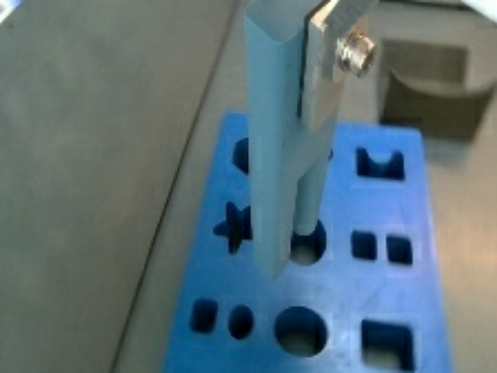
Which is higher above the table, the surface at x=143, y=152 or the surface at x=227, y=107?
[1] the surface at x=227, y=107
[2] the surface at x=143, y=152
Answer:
2
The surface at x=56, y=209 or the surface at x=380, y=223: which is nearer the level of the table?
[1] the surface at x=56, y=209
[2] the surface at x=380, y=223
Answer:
2
